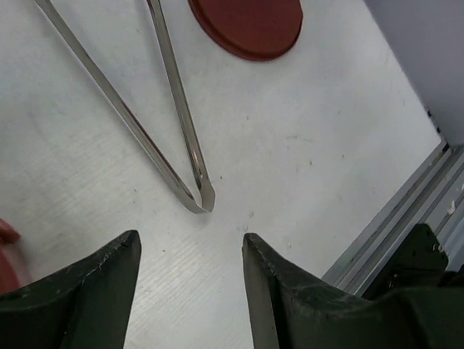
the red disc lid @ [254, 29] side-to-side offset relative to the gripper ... 0.060 m right.
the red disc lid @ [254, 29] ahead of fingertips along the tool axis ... 0.278 m.
